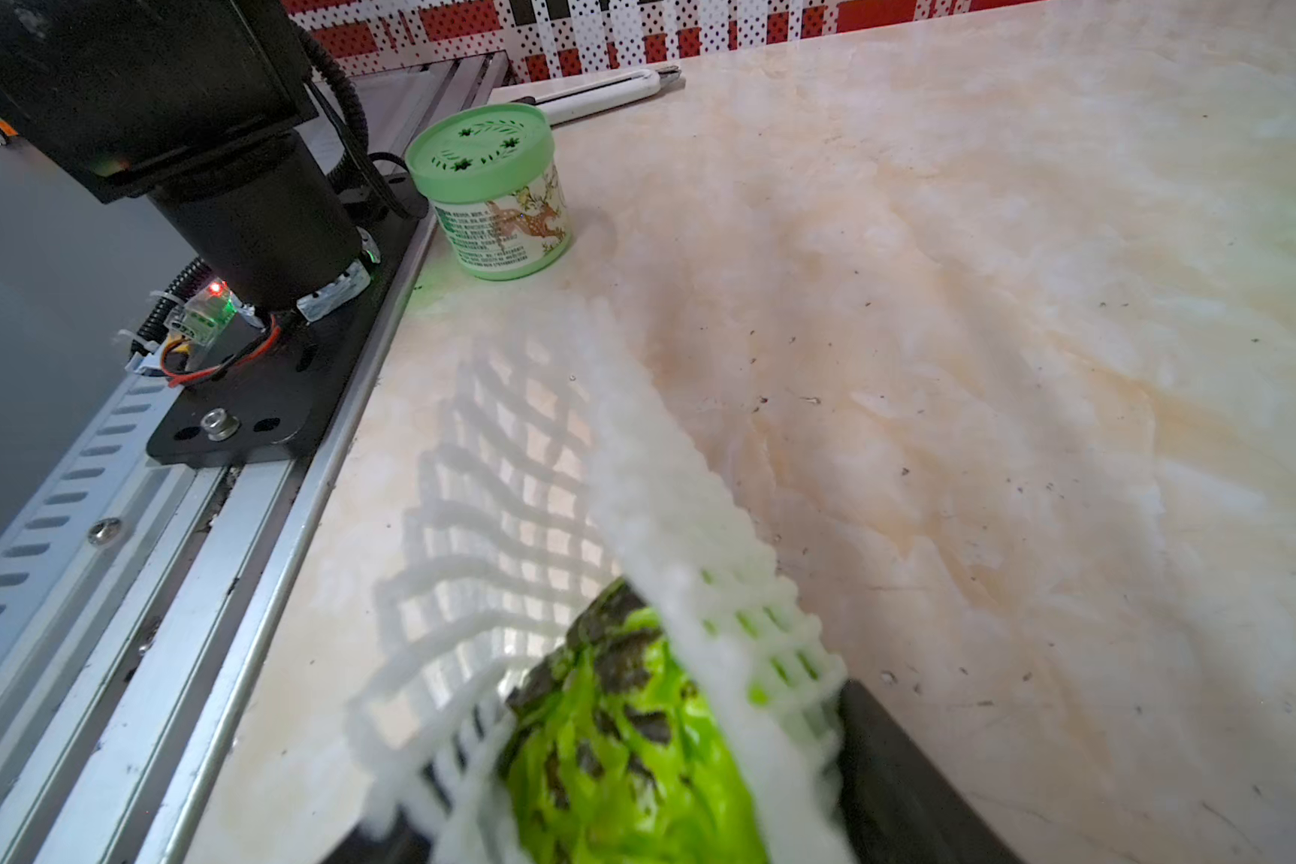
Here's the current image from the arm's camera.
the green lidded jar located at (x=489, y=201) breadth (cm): 5.9
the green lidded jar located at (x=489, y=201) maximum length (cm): 8.4
